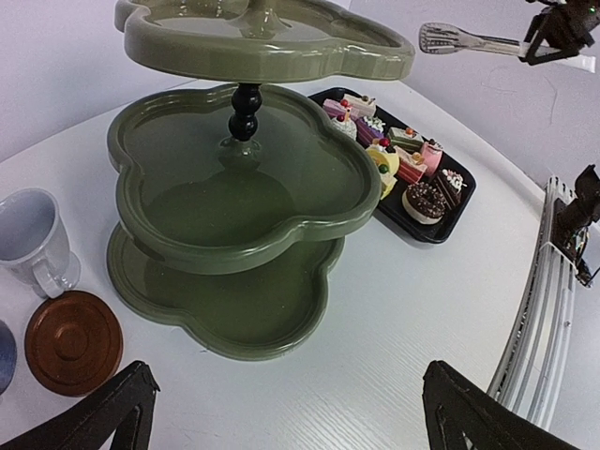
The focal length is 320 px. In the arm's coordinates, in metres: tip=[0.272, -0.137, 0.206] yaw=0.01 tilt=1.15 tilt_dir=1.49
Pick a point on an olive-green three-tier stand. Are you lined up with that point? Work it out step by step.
Olive-green three-tier stand: pixel (242, 191)
Where the gripper would land if lowered straight down: (246, 422)
Offset right in the image ≈ -0.024 m
Offset up in the image ≈ 0.149 m
Image right, in the arm's axes = (cos(yaw), sin(yaw)) = (cos(0.01), sin(0.01)) = (1.000, 0.010)
Image up, in the arm's axes = (-sin(yaw), cos(yaw)) = (-0.010, 1.000)
Move = offset right × image right + offset up × image up = -0.024 × (1.000, 0.010) + 0.149 × (-0.010, 1.000) = (-0.025, 0.149) m
Goal = tip + move = (0.272, -0.137) + (-0.025, 0.149) = (0.247, 0.012) m
Length of the move = √((-0.025)² + 0.149²) = 0.151 m
Lined up (within 0.02 m)? 0.151 ≥ 0.02, so no
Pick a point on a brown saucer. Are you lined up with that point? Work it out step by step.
Brown saucer: pixel (73, 337)
Where the gripper would land if lowered straight down: (246, 422)
Offset right in the image ≈ -0.178 m
Offset up in the image ≈ 0.053 m
Image right, in the arm's axes = (cos(yaw), sin(yaw)) = (cos(0.01), sin(0.01)) = (1.000, 0.010)
Image up, in the arm's axes = (-sin(yaw), cos(yaw)) = (-0.010, 1.000)
Move = offset right × image right + offset up × image up = -0.178 × (1.000, 0.010) + 0.053 × (-0.010, 1.000) = (-0.179, 0.051) m
Goal = tip + move = (0.272, -0.137) + (-0.179, 0.051) = (0.093, -0.086) m
Length of the move = √((-0.179)² + 0.051²) = 0.186 m
Lined up (within 0.02 m)? 0.186 ≥ 0.02, so no
